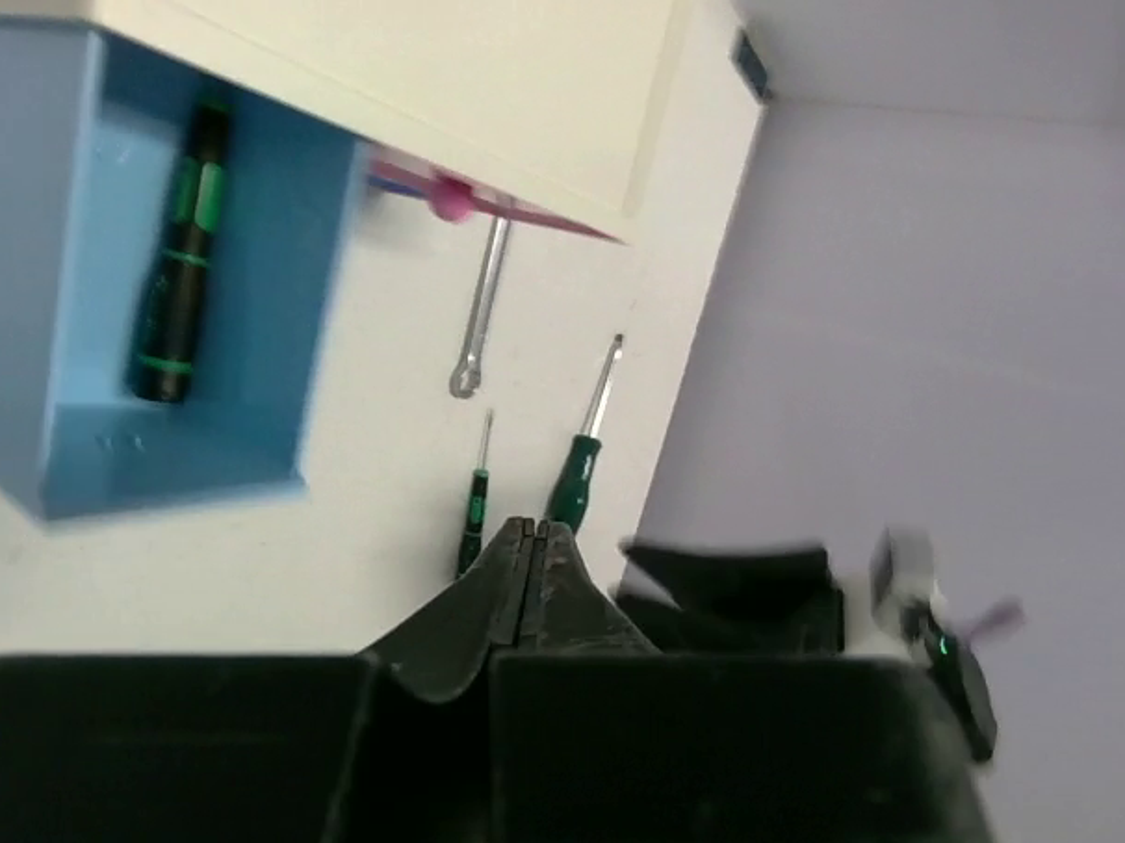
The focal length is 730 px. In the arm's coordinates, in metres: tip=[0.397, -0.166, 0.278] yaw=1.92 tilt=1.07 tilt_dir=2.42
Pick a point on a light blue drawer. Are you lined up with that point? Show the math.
Light blue drawer: at (88, 110)
Where the gripper would land if lowered vertically: (94, 383)
Offset right in the image ≈ -0.016 m
Offset up in the image ≈ 0.080 m
Image right, in the arm's axes = (cos(yaw), sin(yaw)) = (cos(1.92), sin(1.92)) = (-0.342, 0.940)
Image up, in the arm's axes = (-sin(yaw), cos(yaw)) = (-0.940, -0.342)
Move = offset right × image right + offset up × image up = -0.016 × (-0.342, 0.940) + 0.080 × (-0.940, -0.342) = (-0.070, -0.042) m
New position = tip + move = (0.397, -0.166) + (-0.070, -0.042) = (0.327, -0.208) m
Distance to move = √((-0.070)² + (-0.042)²) = 0.082 m
Lined up (within 0.02 m)? 0.082 ≥ 0.02, so no
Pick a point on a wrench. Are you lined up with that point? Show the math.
Wrench: at (468, 376)
Where the gripper would land if lowered vertically: (94, 383)
Offset right in the image ≈ 0.271 m
Offset up in the image ≈ -0.093 m
Image right, in the arm's axes = (cos(yaw), sin(yaw)) = (cos(1.92), sin(1.92)) = (-0.342, 0.940)
Image up, in the arm's axes = (-sin(yaw), cos(yaw)) = (-0.940, -0.342)
Move = offset right × image right + offset up × image up = 0.271 × (-0.342, 0.940) + (-0.093) × (-0.940, -0.342) = (-0.005, 0.287) m
New position = tip + move = (0.397, -0.166) + (-0.005, 0.287) = (0.392, 0.121) m
Distance to move = √((-0.005)² + 0.287²) = 0.287 m
Lined up (within 0.02 m)? 0.287 ≥ 0.02, so no
